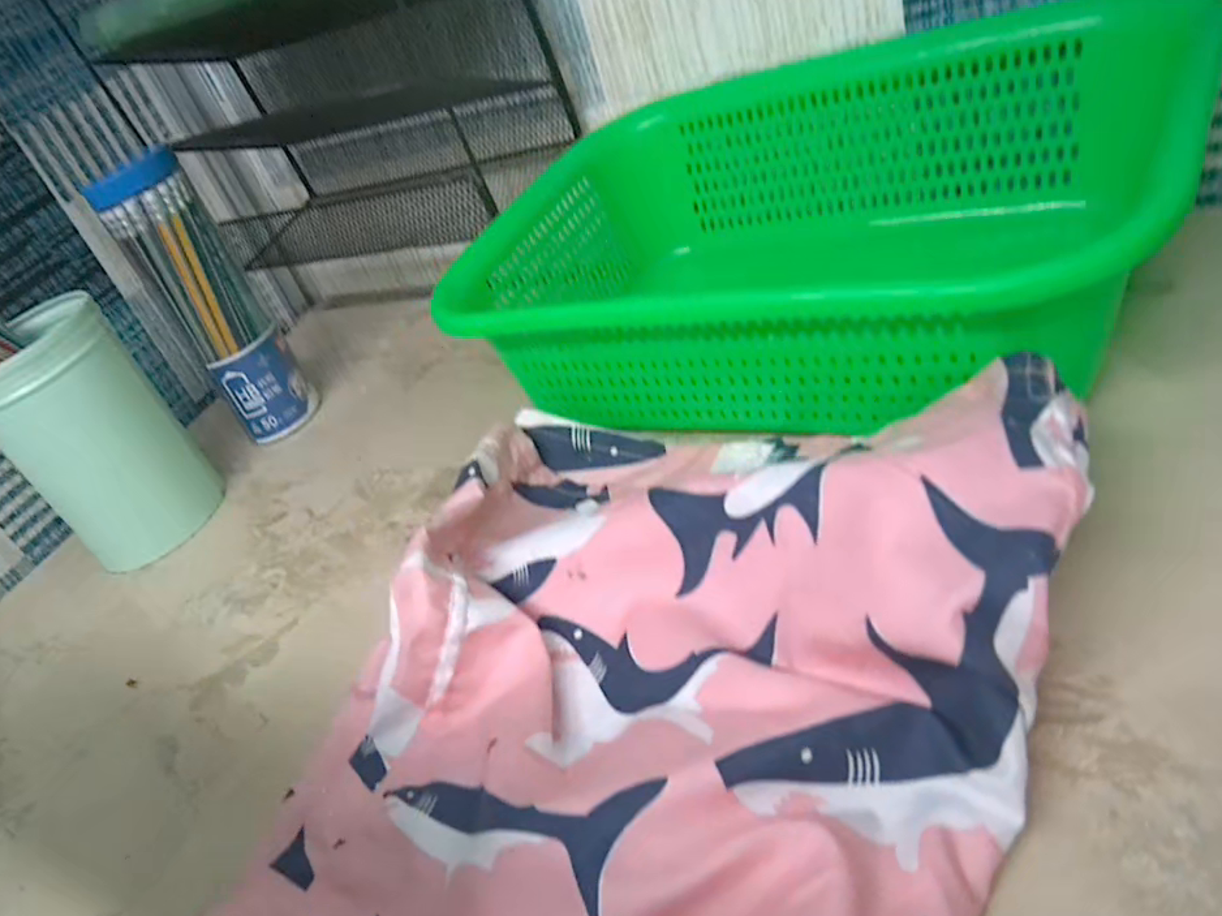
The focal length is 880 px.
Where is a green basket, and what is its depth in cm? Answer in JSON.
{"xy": [783, 252], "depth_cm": 60.0}
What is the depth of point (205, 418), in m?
0.817
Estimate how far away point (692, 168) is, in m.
0.622
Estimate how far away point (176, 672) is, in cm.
53.1
